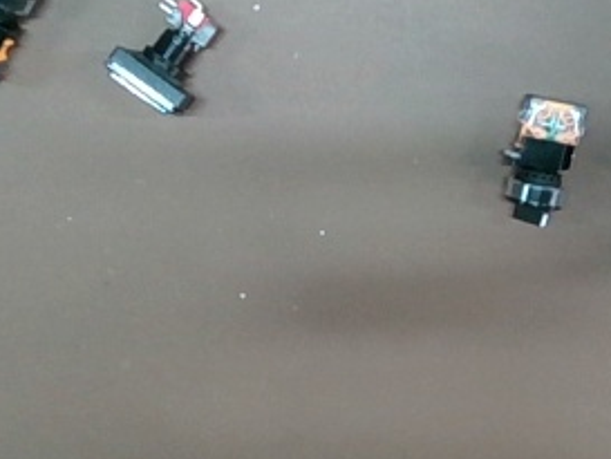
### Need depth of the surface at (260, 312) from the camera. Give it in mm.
It's about 574 mm away.

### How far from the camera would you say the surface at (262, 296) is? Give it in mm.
The camera is 571 mm from the surface at (262, 296).

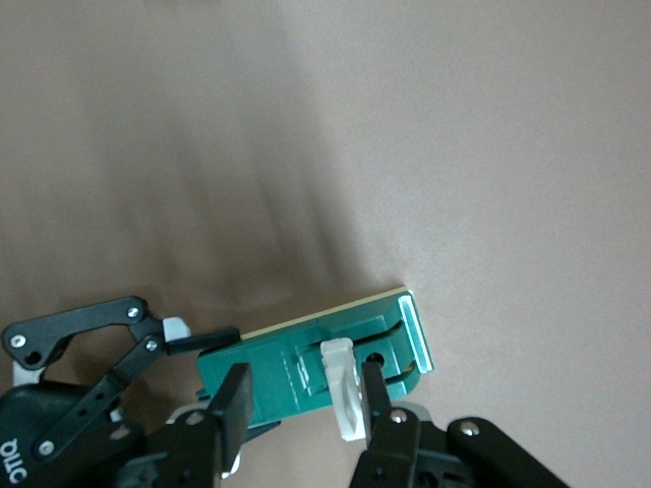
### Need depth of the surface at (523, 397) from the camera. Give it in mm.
It's about 231 mm away.

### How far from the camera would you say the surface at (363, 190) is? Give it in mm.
The camera is 228 mm from the surface at (363, 190).

